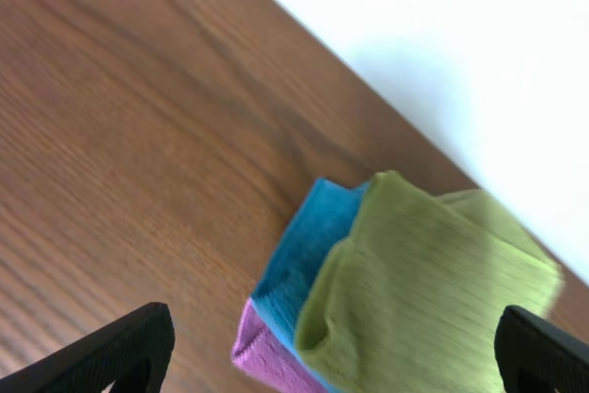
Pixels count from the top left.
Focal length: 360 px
The purple cloth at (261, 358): nearer than 20 centimetres to the end effector's fingertips? (yes/no)
yes
